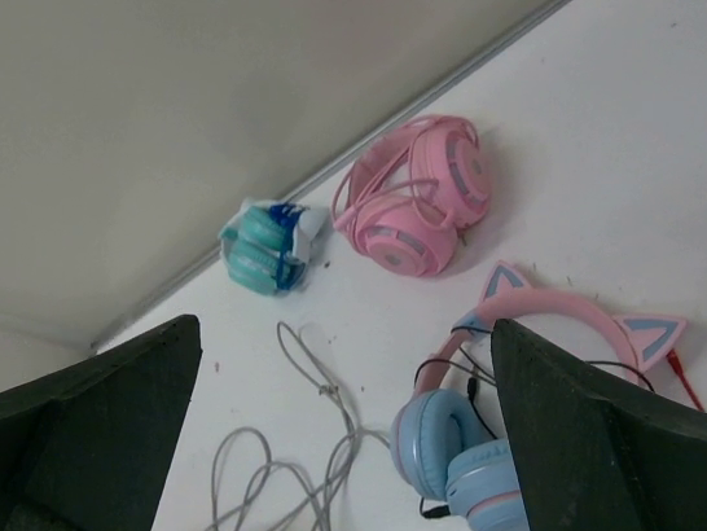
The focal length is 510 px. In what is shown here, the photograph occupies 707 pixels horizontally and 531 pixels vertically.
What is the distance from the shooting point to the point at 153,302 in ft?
3.077

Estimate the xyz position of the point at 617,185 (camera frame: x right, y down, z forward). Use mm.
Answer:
(240, -72, 455)

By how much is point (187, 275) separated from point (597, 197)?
68.1 centimetres

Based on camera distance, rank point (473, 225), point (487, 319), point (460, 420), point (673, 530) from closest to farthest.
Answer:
1. point (673, 530)
2. point (460, 420)
3. point (487, 319)
4. point (473, 225)

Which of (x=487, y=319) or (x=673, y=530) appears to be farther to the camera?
(x=487, y=319)

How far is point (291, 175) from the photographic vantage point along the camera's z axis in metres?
0.795

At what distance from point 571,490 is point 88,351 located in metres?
1.144

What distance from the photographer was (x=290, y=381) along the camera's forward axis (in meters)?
0.620

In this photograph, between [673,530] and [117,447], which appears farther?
[117,447]

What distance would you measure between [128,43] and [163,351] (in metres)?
0.580

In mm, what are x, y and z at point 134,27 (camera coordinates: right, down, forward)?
(-248, -269, 574)

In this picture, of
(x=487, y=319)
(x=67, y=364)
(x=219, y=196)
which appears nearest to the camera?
(x=487, y=319)

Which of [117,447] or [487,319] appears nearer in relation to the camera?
[117,447]

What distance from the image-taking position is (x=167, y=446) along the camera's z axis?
12.7 centimetres

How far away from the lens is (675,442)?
61 millimetres

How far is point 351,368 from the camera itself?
56.6cm

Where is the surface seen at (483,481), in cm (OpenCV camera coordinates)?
(9.0, 14.9, 34.8)

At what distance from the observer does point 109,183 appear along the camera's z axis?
2.451 feet

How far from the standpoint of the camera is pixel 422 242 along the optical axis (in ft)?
1.581

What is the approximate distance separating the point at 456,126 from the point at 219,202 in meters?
0.437

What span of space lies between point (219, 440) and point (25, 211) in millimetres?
458

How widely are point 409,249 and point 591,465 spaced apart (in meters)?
0.410

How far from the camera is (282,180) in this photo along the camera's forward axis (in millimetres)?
799
